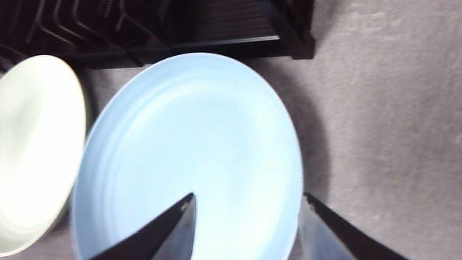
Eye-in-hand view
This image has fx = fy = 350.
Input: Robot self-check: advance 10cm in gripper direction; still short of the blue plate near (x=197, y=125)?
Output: Yes.
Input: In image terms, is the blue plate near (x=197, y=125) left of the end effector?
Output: Yes.
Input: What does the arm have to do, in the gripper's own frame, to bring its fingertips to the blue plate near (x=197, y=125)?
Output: Left by 4.2cm; down by 2.5cm; forward by 15.5cm.
